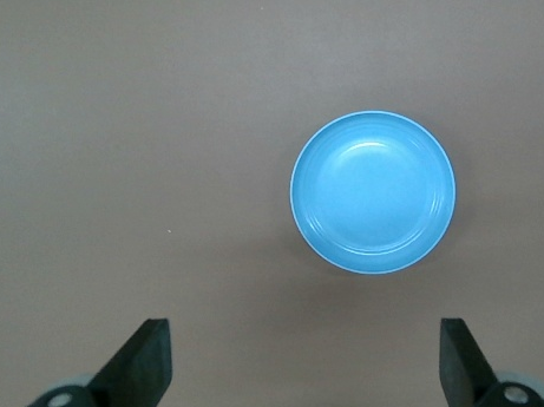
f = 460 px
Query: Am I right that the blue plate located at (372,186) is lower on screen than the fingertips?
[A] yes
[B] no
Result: B
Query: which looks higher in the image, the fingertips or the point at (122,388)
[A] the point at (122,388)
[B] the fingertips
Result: B
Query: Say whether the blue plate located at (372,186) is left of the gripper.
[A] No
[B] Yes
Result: A
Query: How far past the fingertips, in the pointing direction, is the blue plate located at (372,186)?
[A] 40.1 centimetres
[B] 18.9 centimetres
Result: A
